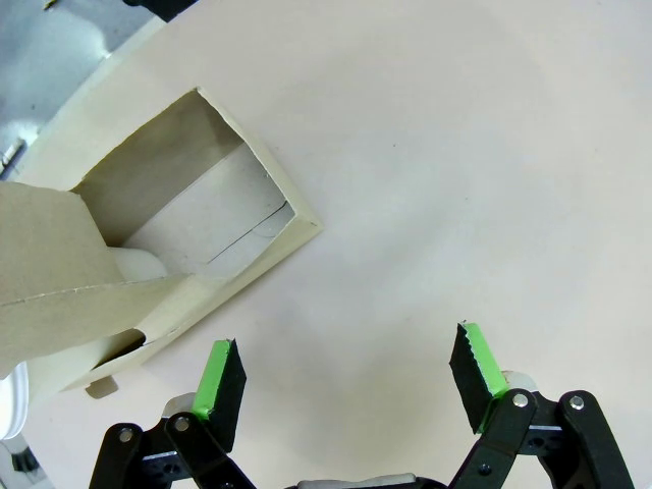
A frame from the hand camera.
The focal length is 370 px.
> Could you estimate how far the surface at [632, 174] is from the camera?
213 millimetres.
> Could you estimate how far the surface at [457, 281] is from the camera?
229 millimetres.
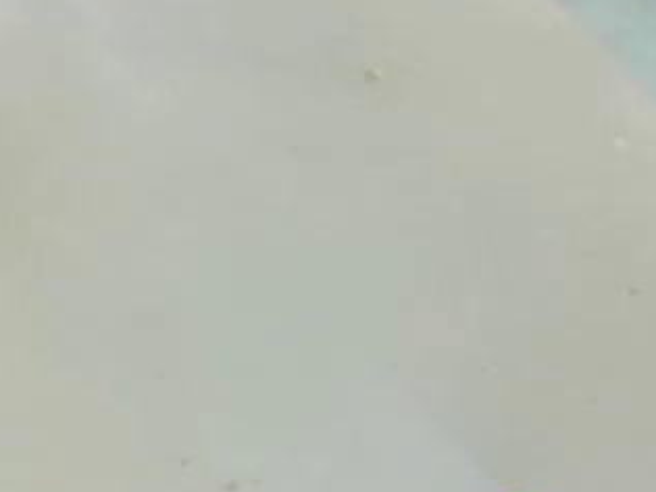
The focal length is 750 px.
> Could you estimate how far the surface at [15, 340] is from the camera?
381 millimetres.
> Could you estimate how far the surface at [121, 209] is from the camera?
423 millimetres.
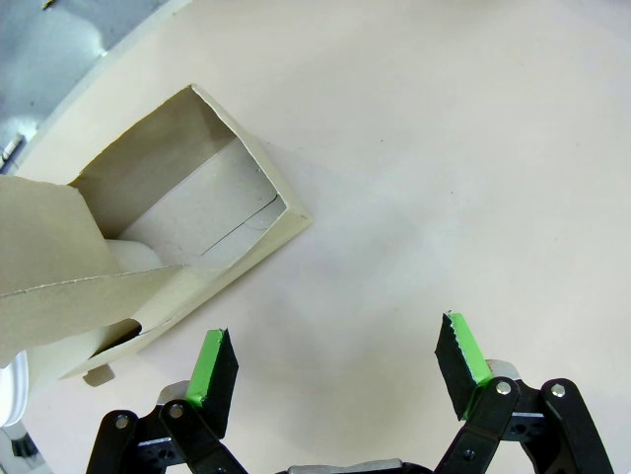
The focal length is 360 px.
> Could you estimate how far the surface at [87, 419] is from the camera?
260 millimetres.
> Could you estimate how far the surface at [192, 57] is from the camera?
263 millimetres.
